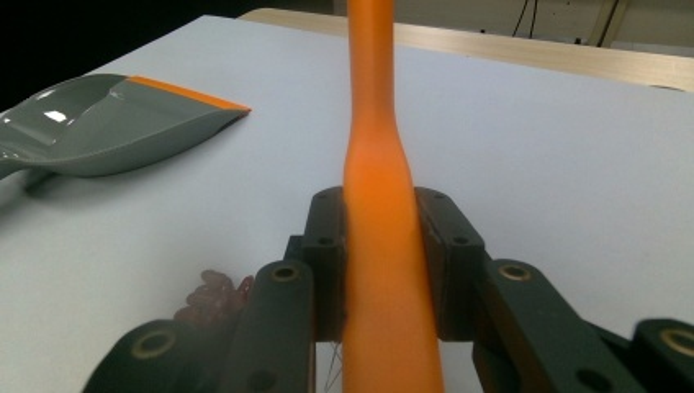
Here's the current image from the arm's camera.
Please report the distance between the lens and the dustpan @ (105, 123). Report lengths in m. Answer: 0.323 m
Camera-to-pixel (136, 172) range, in m? Answer: 0.266 m
Please report the distance between the lens and pixel (608, 179). Report lengths in m. Answer: 0.202 m
Which is closer to where the photo was taken from, pixel (211, 18) or pixel (167, 295)? Answer: pixel (167, 295)
The dustpan @ (105, 123) from pixel (608, 179), distance, in m? Answer: 0.393 m
Find the depth of pixel (575, 148). Report lengths in m. Answer: 0.223 m
Need to know how much deeper pixel (179, 97) is than pixel (619, 212). Report lengths in m. Answer: 0.148 m
I want to know how far pixel (211, 18) is from pixel (167, 295). Report lengths in m. Answer: 0.448 m
